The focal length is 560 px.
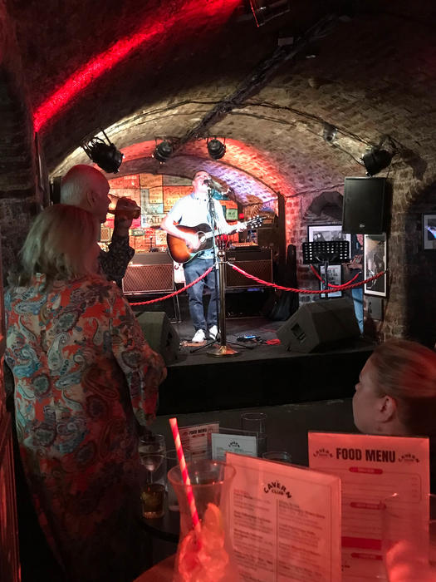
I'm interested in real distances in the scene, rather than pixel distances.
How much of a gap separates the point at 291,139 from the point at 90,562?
6660 millimetres

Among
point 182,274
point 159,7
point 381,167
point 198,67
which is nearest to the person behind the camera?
point 159,7

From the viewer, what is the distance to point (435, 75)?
474 cm

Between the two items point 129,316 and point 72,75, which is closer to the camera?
point 129,316

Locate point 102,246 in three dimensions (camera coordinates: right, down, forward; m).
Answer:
(-2.34, -0.90, 11.26)

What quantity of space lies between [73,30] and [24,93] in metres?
0.39

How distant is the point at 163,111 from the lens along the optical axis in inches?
243

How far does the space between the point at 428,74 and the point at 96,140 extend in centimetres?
327

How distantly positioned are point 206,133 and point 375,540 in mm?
7663

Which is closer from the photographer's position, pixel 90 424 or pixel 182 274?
pixel 90 424

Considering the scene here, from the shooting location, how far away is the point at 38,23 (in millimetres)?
2289

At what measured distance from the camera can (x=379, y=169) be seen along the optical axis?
21.6 feet

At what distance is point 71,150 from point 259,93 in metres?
2.26

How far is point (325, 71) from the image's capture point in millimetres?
5191

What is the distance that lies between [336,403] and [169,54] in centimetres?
308

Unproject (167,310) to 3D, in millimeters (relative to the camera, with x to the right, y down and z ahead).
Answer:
(-840, 324, 9211)

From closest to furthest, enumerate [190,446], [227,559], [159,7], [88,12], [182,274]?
1. [227,559]
2. [190,446]
3. [88,12]
4. [159,7]
5. [182,274]

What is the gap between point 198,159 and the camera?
408 inches

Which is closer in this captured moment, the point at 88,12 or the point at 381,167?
the point at 88,12

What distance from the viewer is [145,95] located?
484 centimetres

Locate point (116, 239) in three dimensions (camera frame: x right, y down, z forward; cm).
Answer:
(-52, -27, 284)

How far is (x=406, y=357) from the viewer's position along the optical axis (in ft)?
4.60

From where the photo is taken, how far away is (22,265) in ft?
6.05
